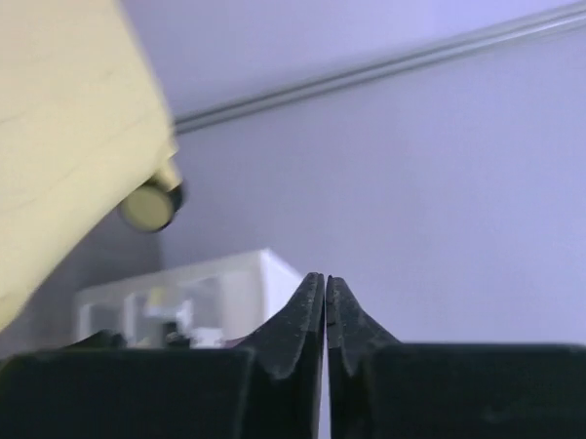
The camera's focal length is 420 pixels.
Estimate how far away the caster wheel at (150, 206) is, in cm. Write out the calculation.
True size: about 5.3 cm
Endpoints: (148, 232), (153, 183)
Size in the image = sqrt((153 - 148)^2 + (232 - 183)^2) = 49 px
Depth = focal length * true size / size in the image = 420 * 5.3 / 49 = 45.4 cm
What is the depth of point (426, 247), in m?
0.744
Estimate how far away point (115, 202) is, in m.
0.313
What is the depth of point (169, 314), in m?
0.274
